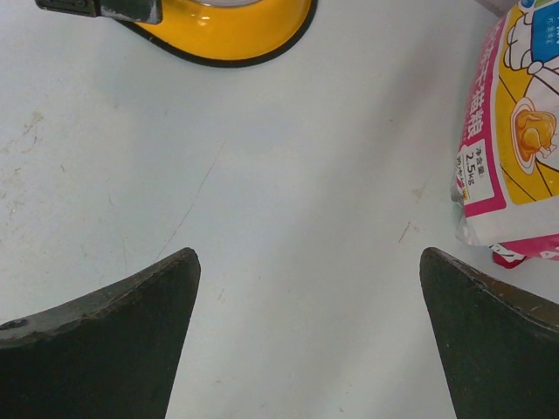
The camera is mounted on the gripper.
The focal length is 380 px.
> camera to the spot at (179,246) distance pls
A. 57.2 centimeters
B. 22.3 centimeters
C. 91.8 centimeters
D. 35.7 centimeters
D. 35.7 centimeters
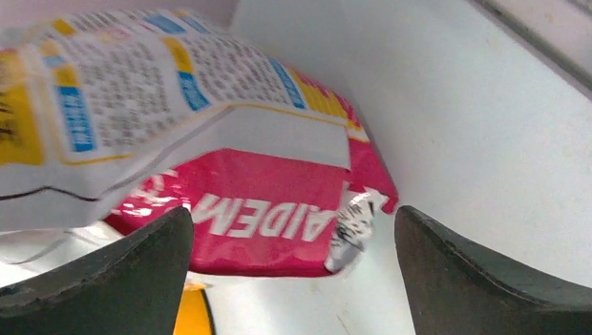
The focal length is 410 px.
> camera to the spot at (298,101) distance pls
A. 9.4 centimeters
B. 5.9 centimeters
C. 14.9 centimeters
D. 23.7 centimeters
D. 23.7 centimeters
